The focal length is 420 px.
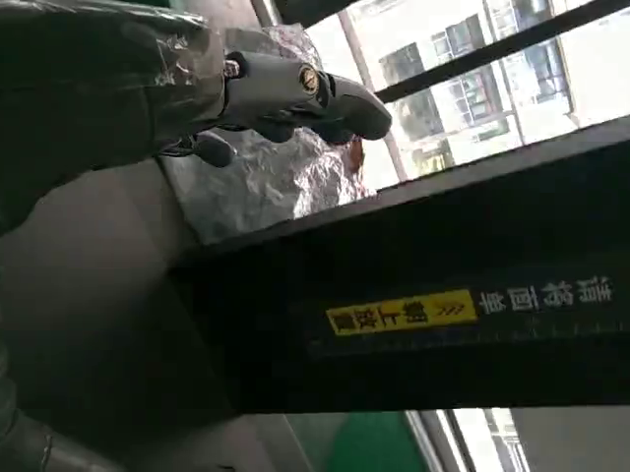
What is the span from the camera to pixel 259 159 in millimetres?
432

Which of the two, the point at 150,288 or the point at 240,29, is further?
the point at 240,29

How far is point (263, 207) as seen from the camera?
1.376ft

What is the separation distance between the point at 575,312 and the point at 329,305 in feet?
0.482

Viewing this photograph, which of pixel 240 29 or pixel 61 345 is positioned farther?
pixel 240 29

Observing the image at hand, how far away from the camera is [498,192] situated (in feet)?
0.762

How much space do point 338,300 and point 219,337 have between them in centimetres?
11.9

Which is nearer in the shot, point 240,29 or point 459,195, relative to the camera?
point 459,195

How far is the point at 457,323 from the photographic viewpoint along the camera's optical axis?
271 mm

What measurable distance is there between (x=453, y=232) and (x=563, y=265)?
5.9 cm

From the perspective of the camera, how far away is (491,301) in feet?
0.845

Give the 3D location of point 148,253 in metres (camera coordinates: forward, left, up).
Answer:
(0.332, 0.135, -0.014)

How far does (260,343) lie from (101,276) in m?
0.131

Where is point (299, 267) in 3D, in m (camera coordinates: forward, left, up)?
(0.297, 0.011, -0.023)

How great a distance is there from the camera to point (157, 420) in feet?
0.974

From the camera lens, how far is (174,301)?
13.49 inches

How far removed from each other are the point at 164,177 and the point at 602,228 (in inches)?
12.75

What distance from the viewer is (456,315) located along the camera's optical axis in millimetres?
269

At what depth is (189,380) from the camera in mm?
334

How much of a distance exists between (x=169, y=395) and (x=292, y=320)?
111 mm

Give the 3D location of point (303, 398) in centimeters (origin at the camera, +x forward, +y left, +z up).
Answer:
(34.2, 1.0, -13.3)
